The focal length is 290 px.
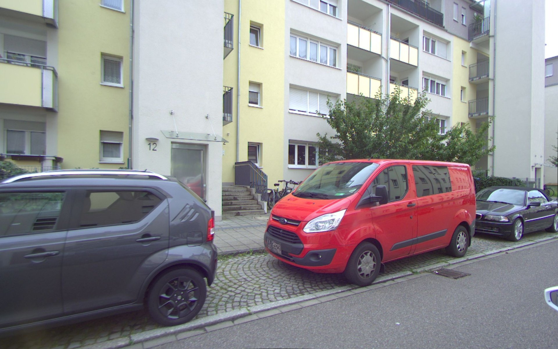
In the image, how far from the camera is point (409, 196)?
504 cm

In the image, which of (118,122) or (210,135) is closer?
(210,135)

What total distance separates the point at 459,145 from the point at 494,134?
31.2 feet

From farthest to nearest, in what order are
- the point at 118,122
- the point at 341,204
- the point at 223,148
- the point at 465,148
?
the point at 465,148 → the point at 223,148 → the point at 118,122 → the point at 341,204

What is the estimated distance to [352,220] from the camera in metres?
4.29

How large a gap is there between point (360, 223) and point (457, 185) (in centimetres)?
313

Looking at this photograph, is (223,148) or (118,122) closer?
(118,122)

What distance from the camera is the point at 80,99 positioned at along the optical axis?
1019 cm

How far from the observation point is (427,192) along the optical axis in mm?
5332

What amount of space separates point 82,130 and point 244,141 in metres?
6.24

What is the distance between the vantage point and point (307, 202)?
453 cm

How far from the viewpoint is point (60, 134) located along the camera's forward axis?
32.5ft

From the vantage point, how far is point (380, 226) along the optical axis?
457cm

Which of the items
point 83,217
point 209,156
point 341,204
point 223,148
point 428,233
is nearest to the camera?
point 83,217

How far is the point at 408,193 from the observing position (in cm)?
501

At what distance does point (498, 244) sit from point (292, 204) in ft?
18.6

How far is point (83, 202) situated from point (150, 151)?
15.1 ft

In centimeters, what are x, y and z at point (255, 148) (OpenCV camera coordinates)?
(-129, -132, 1407)

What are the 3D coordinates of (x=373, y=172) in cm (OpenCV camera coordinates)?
(153, -6, 472)

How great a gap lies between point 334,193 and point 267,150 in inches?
391

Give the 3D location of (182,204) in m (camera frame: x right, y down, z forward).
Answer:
(-1.10, 0.30, 3.21)

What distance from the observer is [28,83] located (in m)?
8.81

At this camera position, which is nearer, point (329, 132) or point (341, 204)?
point (341, 204)
